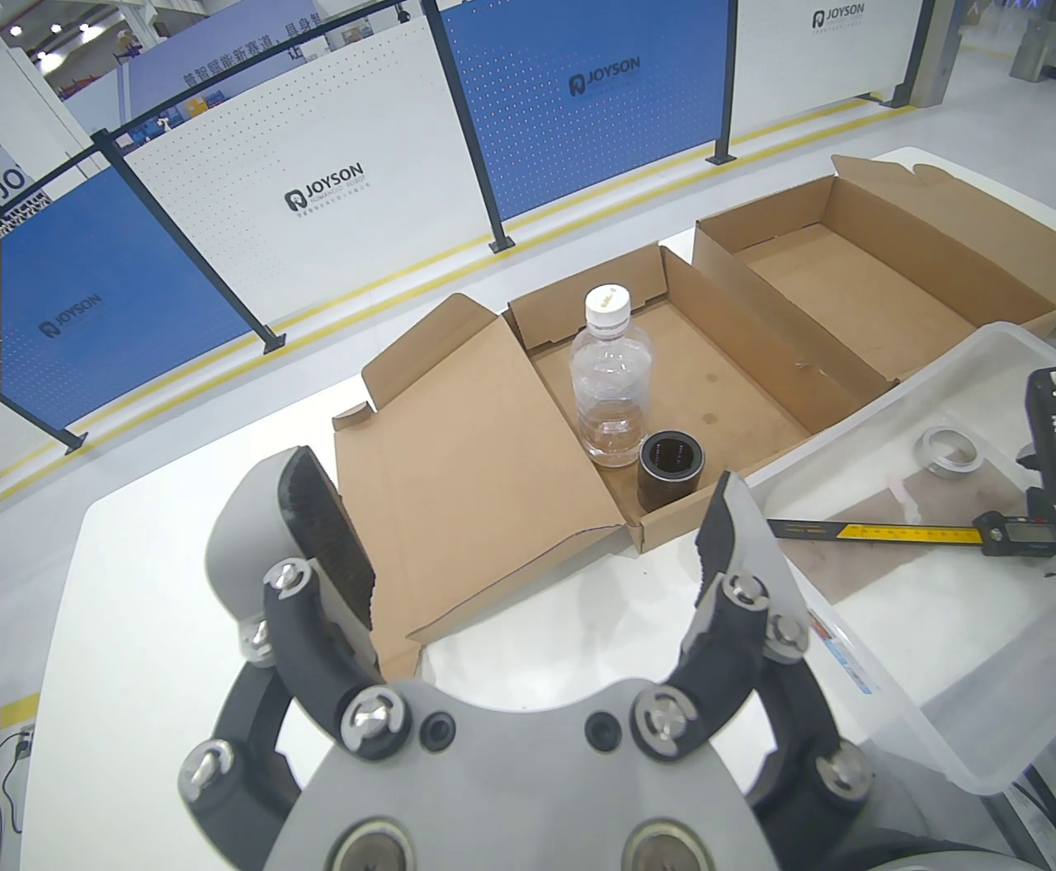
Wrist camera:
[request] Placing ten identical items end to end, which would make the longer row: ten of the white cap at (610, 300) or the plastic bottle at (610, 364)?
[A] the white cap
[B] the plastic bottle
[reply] [B] the plastic bottle
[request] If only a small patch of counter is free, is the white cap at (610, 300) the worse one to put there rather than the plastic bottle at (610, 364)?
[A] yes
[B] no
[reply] [B] no
